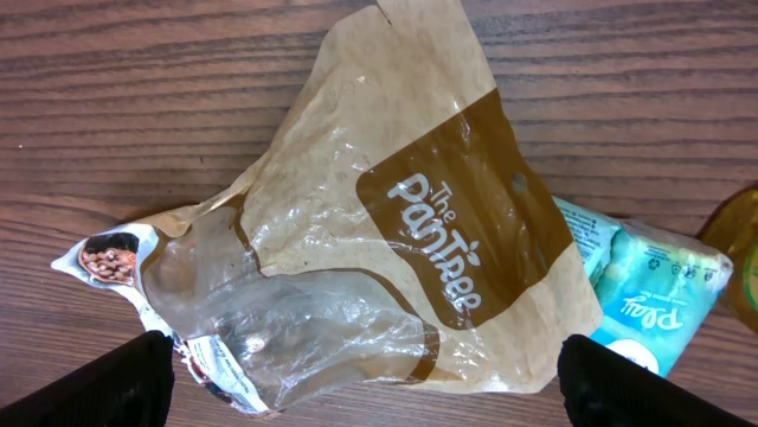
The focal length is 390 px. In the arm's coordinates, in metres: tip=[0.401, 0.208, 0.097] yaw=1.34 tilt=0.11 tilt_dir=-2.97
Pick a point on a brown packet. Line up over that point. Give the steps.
Brown packet: at (377, 262)
Where the gripper would land: (381, 267)
Offset right in the image ≈ -0.002 m
Offset up in the image ≈ 0.001 m
Image right, in the arm's axes = (cos(yaw), sin(yaw)) = (cos(1.34), sin(1.34)) = (0.229, 0.973)
Image up, in the arm's axes = (-sin(yaw), cos(yaw)) = (-0.973, 0.229)
Move = offset right × image right + offset up × image up = -0.002 × (0.229, 0.973) + 0.001 × (-0.973, 0.229) = (-0.001, -0.002) m
Goal = tip + move = (0.401, 0.208) + (-0.001, -0.002) = (0.400, 0.206) m
Distance to move = √((-0.001)² + (-0.002)²) = 0.002 m
Lined up before moving (within 0.02 m)? 0.002 < 0.02, so yes
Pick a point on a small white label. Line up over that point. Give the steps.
Small white label: at (214, 361)
Where the gripper would land: (381, 267)
Offset right in the image ≈ -0.083 m
Offset up in the image ≈ -0.067 m
Image right, in the arm's axes = (cos(yaw), sin(yaw)) = (cos(1.34), sin(1.34)) = (0.229, 0.973)
Image up, in the arm's axes = (-sin(yaw), cos(yaw)) = (-0.973, 0.229)
Move = offset right × image right + offset up × image up = -0.083 × (0.229, 0.973) + (-0.067) × (-0.973, 0.229) = (0.046, -0.096) m
Goal = tip + move = (0.401, 0.208) + (0.046, -0.096) = (0.447, 0.112) m
Distance to move = √(0.046² + (-0.096)²) = 0.106 m
Lined up before moving (within 0.02 m)? 0.106 ≥ 0.02, so no
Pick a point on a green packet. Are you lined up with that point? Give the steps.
Green packet: at (659, 274)
Where the gripper would land: (381, 267)
Offset right in the image ≈ 0.116 m
Offset up in the image ≈ -0.013 m
Image right, in the arm's axes = (cos(yaw), sin(yaw)) = (cos(1.34), sin(1.34)) = (0.229, 0.973)
Image up, in the arm's axes = (-sin(yaw), cos(yaw)) = (-0.973, 0.229)
Move = offset right × image right + offset up × image up = 0.116 × (0.229, 0.973) + (-0.013) × (-0.973, 0.229) = (0.039, 0.110) m
Goal = tip + move = (0.401, 0.208) + (0.039, 0.110) = (0.440, 0.318) m
Distance to move = √(0.039² + 0.110²) = 0.117 m
Lined up (within 0.02 m)? 0.117 ≥ 0.02, so no
